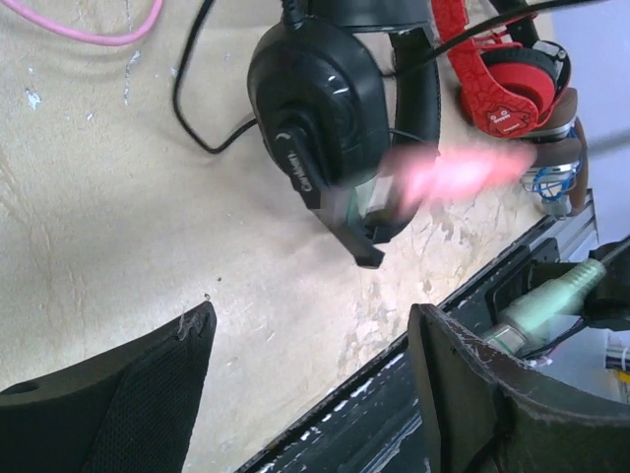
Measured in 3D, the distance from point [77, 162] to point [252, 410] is 17.3 cm.
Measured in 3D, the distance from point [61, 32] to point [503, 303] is 45.4 cm.
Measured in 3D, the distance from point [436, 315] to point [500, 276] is 39.1 cm.
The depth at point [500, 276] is 47.6 cm.
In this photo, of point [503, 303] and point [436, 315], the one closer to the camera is point [436, 315].
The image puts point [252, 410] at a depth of 26.7 cm.
